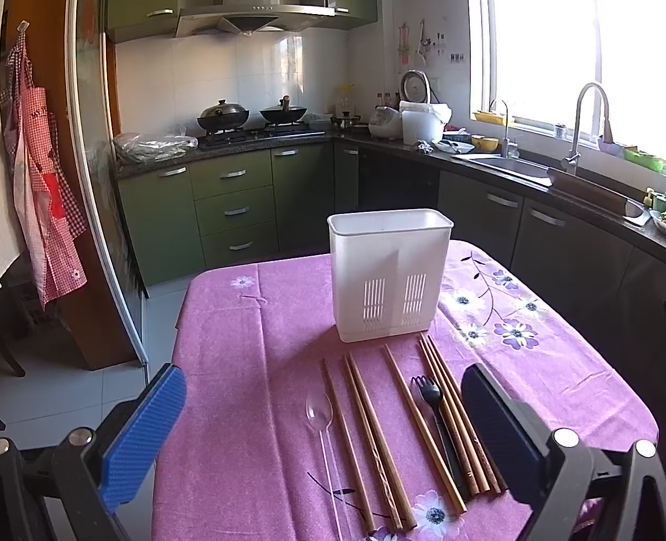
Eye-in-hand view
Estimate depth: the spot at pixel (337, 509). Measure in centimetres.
Roughly 23.6 centimetres from the viewpoint.
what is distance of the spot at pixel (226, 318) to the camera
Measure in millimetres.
484 millimetres from the camera.
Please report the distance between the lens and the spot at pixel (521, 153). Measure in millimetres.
I'd estimate 1403 millimetres.
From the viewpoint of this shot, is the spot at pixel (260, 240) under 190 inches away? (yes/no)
yes
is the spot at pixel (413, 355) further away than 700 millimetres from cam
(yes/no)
no
